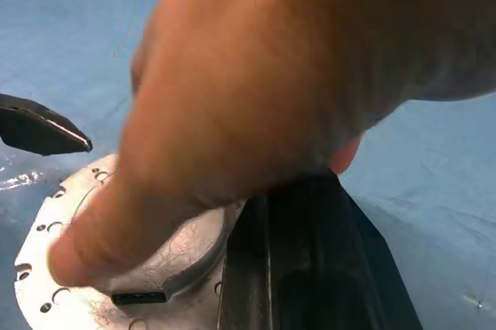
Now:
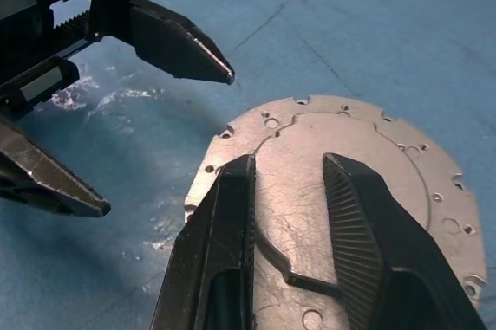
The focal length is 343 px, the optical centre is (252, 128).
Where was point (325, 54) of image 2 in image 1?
hidden
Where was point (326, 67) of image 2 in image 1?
hidden
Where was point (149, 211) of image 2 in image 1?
hidden
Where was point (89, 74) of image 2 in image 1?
out of view
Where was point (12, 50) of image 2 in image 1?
out of view
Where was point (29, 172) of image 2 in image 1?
out of view
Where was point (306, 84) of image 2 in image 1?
hidden
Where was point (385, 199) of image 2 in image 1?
on the gripper
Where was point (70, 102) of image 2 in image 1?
out of view
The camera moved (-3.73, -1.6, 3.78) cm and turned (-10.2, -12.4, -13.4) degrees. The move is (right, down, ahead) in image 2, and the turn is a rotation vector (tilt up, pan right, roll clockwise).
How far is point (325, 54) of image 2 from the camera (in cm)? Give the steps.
Same point in image 1: hidden, so can't triangulate
Depth by eye ≈ 25.1 cm
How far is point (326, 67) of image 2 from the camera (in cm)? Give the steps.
Same point in image 1: hidden, so can't triangulate
Depth by eye ≈ 24.2 cm
